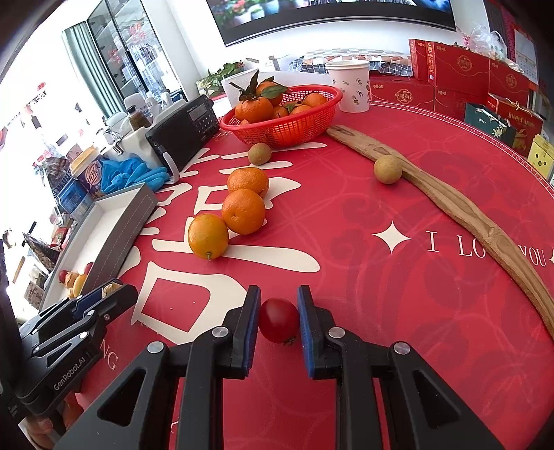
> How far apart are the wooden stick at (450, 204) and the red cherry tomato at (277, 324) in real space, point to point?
0.156 metres
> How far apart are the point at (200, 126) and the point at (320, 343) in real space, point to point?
0.391 metres
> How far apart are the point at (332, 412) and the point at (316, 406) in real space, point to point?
0.010 metres
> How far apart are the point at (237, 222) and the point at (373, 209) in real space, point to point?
0.108 metres
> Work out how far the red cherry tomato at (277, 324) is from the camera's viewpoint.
0.101 metres
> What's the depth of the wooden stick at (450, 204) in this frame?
0.129 metres
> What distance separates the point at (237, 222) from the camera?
0.160 metres
